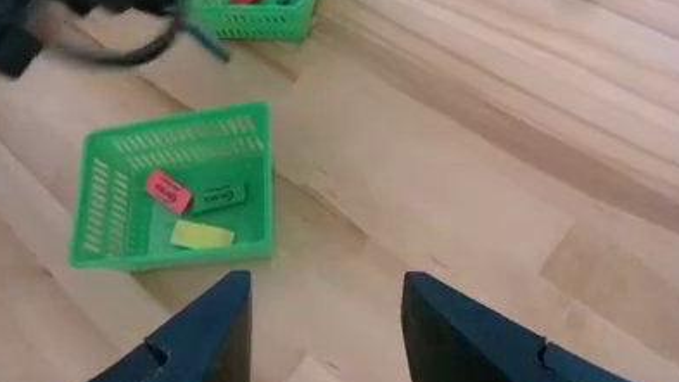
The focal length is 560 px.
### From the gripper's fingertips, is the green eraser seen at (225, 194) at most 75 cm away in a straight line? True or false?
true

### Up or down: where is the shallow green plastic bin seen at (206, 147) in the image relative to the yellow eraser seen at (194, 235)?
up

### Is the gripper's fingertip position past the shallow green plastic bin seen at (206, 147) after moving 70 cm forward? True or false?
true

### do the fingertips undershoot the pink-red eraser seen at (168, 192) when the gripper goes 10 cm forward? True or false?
true

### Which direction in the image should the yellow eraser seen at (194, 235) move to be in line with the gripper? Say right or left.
right

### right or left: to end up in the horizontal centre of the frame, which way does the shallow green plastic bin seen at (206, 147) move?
right

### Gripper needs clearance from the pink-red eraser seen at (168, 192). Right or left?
right

